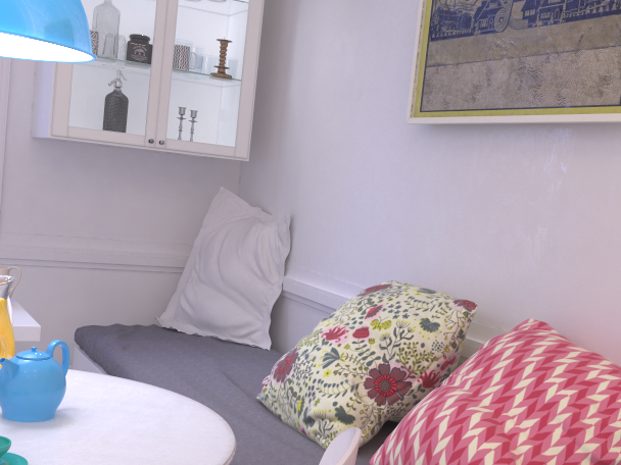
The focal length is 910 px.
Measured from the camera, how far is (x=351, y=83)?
11.1 feet

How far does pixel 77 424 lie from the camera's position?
1.89 m

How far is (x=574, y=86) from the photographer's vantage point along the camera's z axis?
221cm

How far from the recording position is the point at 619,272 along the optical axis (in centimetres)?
211

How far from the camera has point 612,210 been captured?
7.06ft

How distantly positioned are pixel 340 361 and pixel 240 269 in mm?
1455

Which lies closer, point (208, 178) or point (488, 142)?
point (488, 142)

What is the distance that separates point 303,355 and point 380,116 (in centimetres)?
102

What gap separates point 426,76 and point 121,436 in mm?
1523

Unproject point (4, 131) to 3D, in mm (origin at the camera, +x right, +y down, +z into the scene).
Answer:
(-1250, -414, 3839)

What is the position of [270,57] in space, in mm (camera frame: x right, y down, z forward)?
(-177, -779, 4099)

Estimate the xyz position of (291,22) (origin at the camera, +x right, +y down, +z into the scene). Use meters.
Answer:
(-0.08, -0.89, 3.91)

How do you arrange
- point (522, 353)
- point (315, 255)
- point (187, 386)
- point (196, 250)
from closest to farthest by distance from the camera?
point (522, 353), point (187, 386), point (315, 255), point (196, 250)

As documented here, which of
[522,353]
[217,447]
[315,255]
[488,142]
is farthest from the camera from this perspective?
[315,255]

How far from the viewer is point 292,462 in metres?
2.24

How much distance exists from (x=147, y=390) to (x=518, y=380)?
905 mm

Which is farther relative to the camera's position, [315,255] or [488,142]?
[315,255]

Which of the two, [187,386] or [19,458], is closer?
[19,458]

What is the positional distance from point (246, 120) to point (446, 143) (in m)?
1.30

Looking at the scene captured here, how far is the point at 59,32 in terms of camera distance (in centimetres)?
201

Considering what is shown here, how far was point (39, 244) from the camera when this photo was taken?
13.0ft

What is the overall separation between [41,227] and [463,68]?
2.11 metres

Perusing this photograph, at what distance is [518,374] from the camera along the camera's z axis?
196cm
